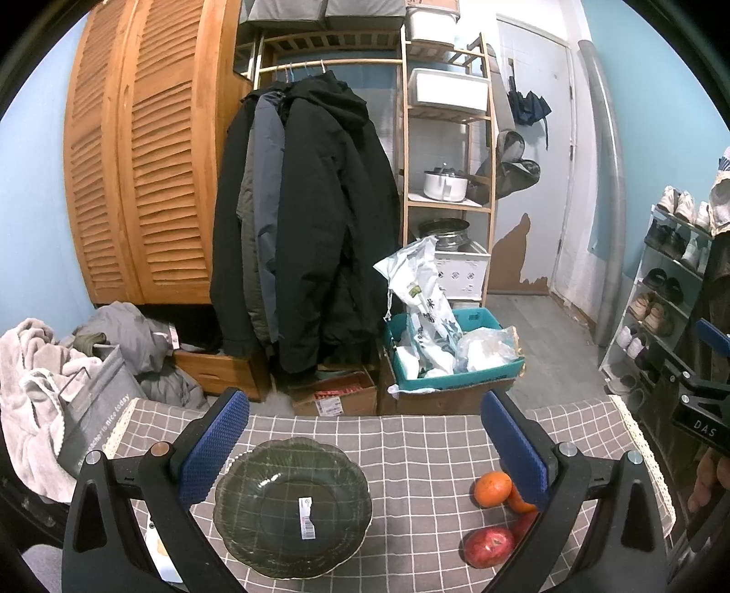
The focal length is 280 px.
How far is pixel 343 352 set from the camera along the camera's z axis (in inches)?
41.33

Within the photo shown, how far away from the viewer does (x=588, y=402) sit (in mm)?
459

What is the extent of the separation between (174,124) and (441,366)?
0.965 m

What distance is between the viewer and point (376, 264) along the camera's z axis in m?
0.617

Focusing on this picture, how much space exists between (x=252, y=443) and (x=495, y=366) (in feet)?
1.997

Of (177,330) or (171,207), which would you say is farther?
(177,330)

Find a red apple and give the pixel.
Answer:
(488, 546)

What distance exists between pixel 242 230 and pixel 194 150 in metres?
0.280

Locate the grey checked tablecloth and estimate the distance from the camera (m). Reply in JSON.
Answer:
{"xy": [411, 443], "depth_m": 0.441}

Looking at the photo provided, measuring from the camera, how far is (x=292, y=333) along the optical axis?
2.119 feet

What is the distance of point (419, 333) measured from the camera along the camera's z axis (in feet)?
2.295

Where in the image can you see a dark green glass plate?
(292, 504)

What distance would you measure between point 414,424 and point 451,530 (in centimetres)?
21.2

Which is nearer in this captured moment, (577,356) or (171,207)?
(171,207)

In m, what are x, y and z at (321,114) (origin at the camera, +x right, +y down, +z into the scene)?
(-0.098, -0.454, 0.538)

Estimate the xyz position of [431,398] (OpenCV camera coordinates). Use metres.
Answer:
(0.169, 0.225, 0.654)

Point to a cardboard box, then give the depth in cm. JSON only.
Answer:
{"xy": [336, 399], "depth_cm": 81.8}

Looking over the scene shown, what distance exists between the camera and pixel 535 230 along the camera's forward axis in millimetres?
1568

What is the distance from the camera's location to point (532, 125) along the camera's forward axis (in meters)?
1.214

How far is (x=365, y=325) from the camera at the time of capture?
0.741 metres

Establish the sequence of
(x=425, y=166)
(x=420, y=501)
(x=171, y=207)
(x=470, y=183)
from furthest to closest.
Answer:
(x=425, y=166) → (x=470, y=183) → (x=171, y=207) → (x=420, y=501)
